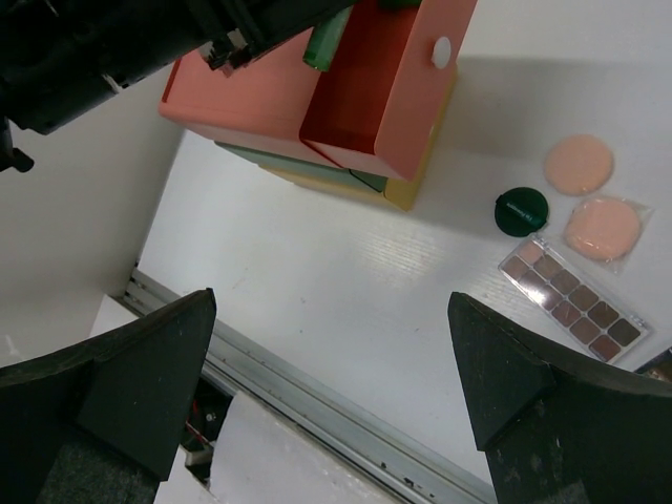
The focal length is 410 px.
Next, the distance between point [265, 276] and point [231, 240]. Give it in m. A rough figure will do. Answer in a sentence. That's roughly 0.10 meters.
Point [624, 210]: more than 0.2 meters from the lens or not? yep
Which is at a greater distance from the camera, point [331, 463] or point [231, 240]? Answer in a sentence. The farther one is point [231, 240].
Please compute the straight-line distance between point [331, 463] and point [624, 210]. Give it in m. A rough figure will do. Tell me briefly. Roughly 0.41 meters.
What distance separates point [265, 276] from the camera? Give it in m. A rough figure will do. Answer in a sentence. It's roughly 0.59 meters from the lens.
Tell which is farther away: point [300, 102] or point [645, 213]. Answer in a sentence. Point [645, 213] is more distant.
